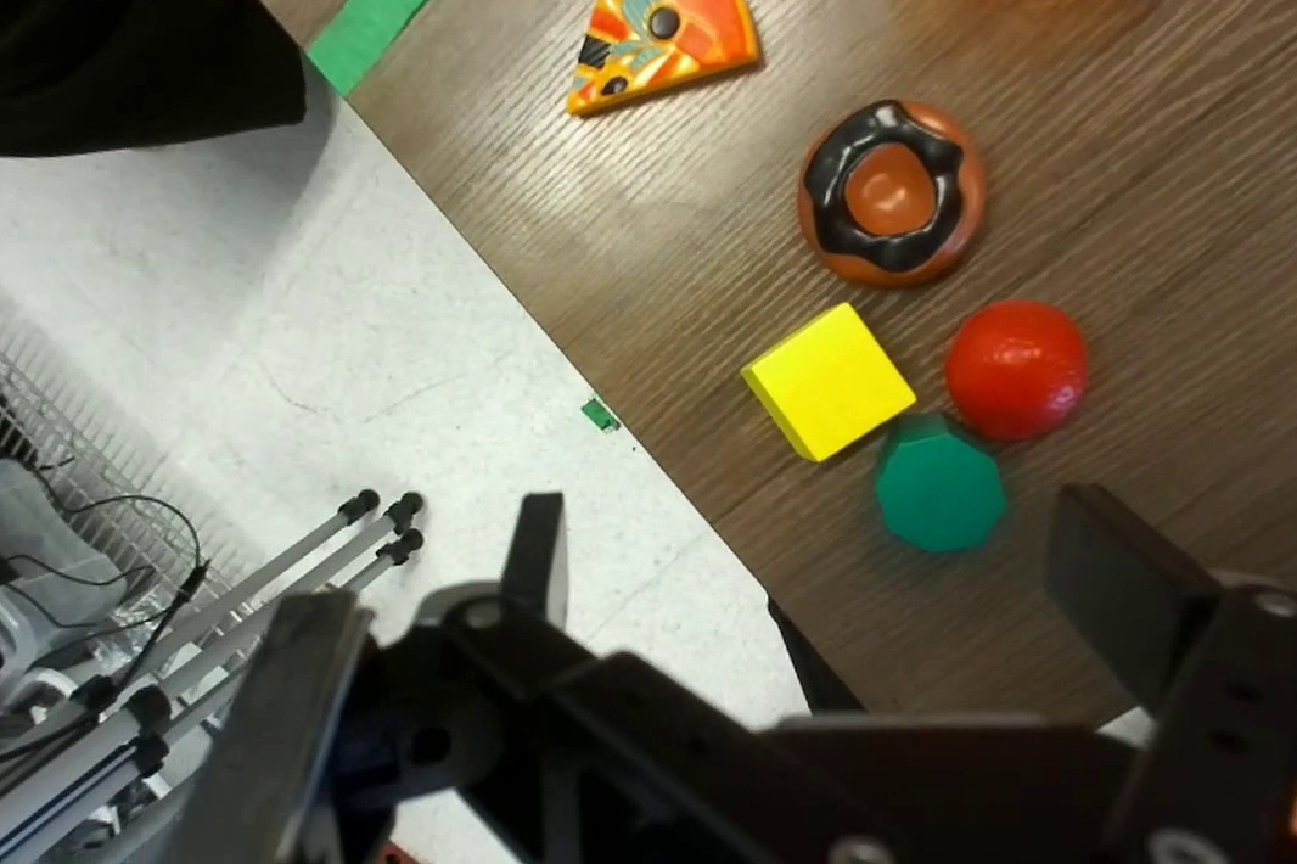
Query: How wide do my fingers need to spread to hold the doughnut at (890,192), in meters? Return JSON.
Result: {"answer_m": 0.058}
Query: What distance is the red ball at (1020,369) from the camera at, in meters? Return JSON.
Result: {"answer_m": 0.274}
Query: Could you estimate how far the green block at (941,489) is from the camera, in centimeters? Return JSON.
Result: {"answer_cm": 28.3}
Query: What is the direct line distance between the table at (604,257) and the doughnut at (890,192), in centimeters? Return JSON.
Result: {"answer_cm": 10.7}
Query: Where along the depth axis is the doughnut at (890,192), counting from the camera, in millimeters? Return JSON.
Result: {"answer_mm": 283}
